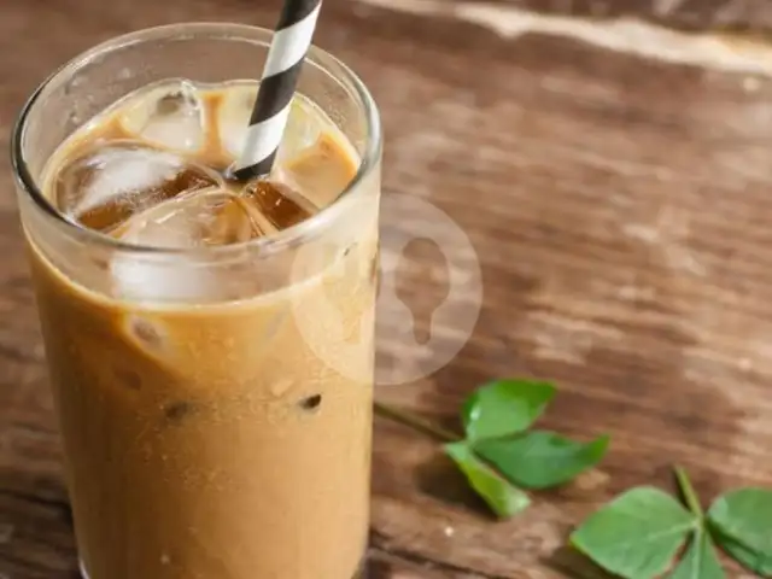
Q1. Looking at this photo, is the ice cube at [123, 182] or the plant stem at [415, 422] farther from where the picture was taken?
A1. The plant stem.

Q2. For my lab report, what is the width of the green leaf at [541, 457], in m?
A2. 0.013 m.

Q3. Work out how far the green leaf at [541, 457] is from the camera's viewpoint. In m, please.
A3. 0.452 m.

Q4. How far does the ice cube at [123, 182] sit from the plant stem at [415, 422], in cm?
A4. 10.2 cm.

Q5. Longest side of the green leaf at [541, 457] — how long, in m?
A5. 0.028 m.

